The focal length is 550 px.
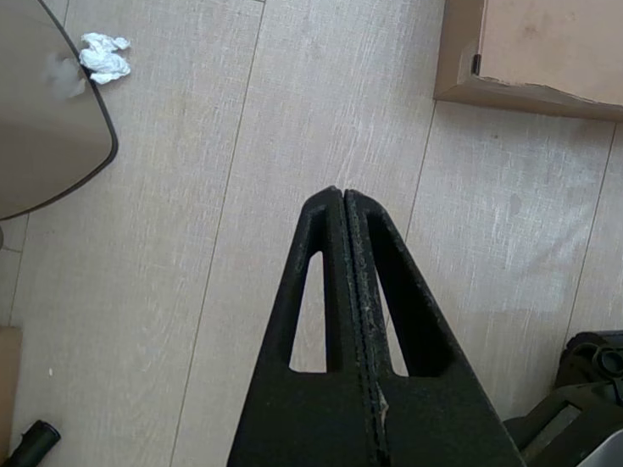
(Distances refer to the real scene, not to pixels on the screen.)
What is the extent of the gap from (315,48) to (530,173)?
27.7 centimetres

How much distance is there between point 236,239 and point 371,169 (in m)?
0.17

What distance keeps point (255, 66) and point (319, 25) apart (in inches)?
3.23

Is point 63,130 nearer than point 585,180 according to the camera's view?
Yes

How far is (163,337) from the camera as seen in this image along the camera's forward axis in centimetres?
62.0

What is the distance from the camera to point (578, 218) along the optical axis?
0.63 m

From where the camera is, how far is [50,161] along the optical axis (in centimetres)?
46.8

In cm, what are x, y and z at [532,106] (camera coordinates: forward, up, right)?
(59.0, 13.5, 23.4)

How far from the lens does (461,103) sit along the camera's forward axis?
617 mm

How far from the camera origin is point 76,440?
625 mm

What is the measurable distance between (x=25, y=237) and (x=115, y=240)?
10.1cm

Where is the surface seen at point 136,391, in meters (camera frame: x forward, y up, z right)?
(0.622, -0.181, -0.201)

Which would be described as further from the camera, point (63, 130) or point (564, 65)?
point (564, 65)

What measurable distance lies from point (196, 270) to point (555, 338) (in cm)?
41.7

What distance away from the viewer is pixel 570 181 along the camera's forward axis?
0.63 meters

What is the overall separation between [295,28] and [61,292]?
39.2cm

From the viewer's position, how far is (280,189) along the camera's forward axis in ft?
2.01

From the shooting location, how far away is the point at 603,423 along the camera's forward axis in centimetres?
38.6

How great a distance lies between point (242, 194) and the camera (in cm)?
61.0

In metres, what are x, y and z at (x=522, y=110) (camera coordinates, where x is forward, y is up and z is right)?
(0.615, 0.136, 0.232)

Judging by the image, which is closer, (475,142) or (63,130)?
(63,130)
